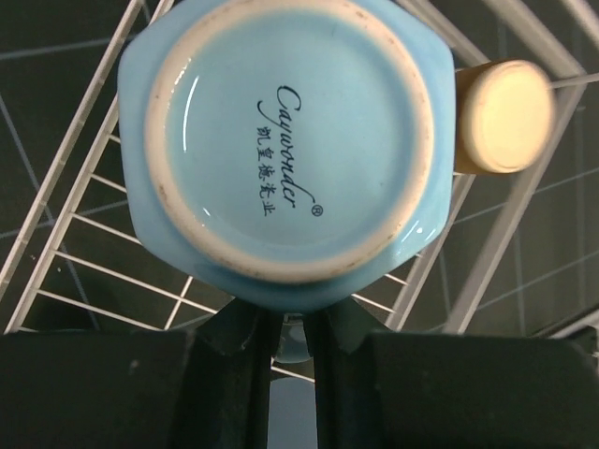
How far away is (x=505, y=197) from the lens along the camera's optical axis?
39.4 centimetres

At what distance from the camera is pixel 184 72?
2.54 inches

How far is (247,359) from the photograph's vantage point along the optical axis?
2.16 inches

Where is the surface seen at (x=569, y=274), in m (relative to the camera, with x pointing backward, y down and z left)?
(-0.454, 0.060, -0.336)

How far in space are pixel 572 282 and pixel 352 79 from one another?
0.522 m

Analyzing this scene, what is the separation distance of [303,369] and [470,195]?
0.787ft

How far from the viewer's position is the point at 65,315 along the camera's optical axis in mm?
268

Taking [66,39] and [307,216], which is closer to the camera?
[307,216]

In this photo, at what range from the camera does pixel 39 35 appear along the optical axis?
234 mm

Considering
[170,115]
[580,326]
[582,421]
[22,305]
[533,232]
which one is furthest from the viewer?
[580,326]

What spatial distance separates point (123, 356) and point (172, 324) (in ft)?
0.933

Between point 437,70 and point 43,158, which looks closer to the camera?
point 437,70

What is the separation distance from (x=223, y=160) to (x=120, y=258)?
0.241 meters

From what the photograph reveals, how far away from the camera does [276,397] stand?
26.6cm

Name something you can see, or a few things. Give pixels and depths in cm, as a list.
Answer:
- pale mug (291,140): 6.8 cm

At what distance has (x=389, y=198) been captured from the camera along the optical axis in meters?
0.071

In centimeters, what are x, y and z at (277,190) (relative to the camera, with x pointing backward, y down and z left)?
(-6.9, -0.7, 0.4)

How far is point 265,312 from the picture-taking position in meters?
0.096
